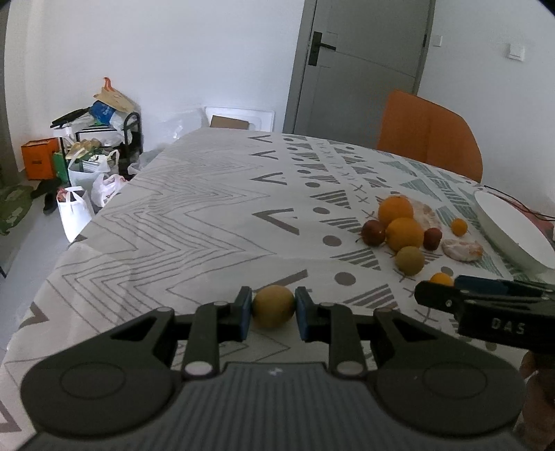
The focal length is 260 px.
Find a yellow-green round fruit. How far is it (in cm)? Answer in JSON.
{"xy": [274, 301], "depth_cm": 13.6}
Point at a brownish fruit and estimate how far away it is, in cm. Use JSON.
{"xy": [373, 233], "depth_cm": 23.5}
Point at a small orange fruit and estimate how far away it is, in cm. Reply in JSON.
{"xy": [394, 207], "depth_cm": 25.9}
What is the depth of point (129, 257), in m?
0.183
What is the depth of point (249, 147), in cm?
40.7
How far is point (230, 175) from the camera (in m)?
0.316
